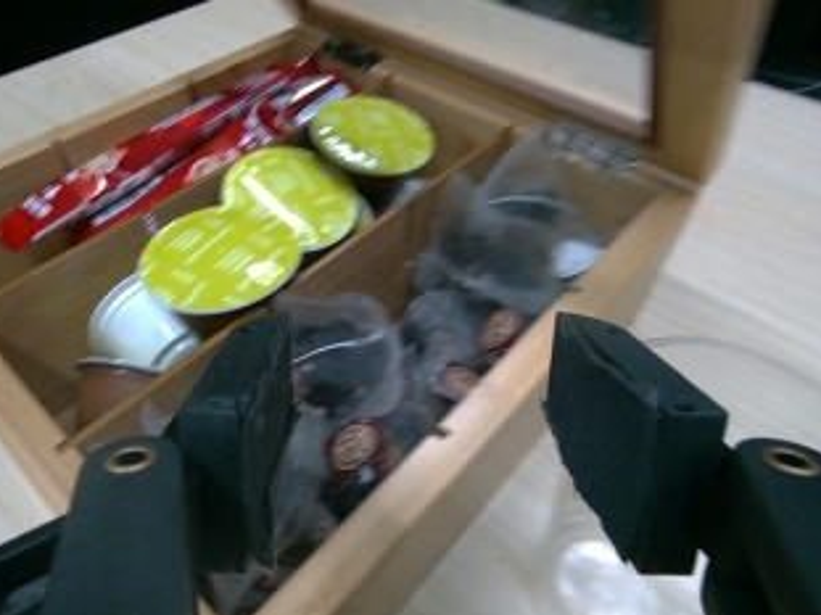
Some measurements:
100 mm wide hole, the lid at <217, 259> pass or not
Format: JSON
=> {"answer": true}
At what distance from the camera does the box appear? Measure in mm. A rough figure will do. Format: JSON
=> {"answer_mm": 187}
